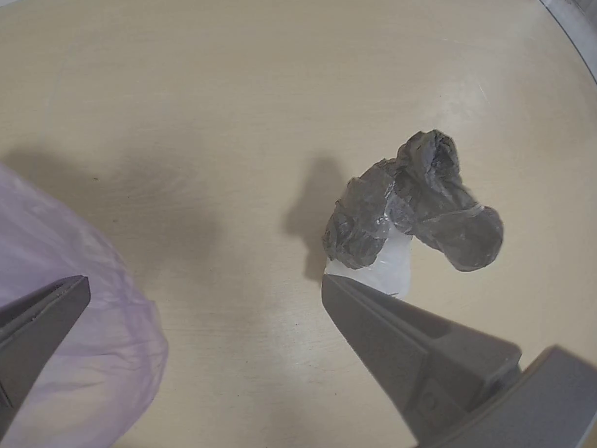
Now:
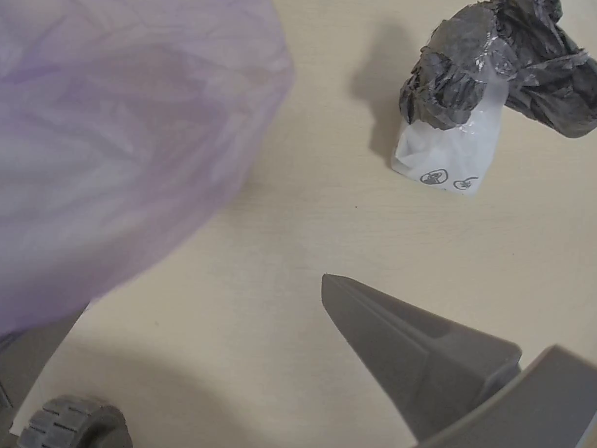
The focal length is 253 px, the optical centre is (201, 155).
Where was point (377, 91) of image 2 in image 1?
[309, 225]
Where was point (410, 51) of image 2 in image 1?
[339, 181]
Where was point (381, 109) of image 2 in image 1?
[313, 241]
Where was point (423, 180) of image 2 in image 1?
hidden
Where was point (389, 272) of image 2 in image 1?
[333, 372]
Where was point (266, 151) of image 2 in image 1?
[217, 287]
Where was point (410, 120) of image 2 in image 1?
[331, 257]
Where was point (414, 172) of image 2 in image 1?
hidden
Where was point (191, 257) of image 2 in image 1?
[161, 374]
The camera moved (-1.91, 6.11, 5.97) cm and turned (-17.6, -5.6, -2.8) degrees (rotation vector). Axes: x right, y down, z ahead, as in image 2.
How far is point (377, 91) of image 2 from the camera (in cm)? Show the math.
Match in image 1: (309, 225)
Lens distortion: too large to triangulate
Estimated depth ≈ 20.6 cm
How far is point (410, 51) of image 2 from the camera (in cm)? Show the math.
Match in image 1: (339, 181)
Lens distortion: too large to triangulate
Estimated depth ≈ 20.4 cm
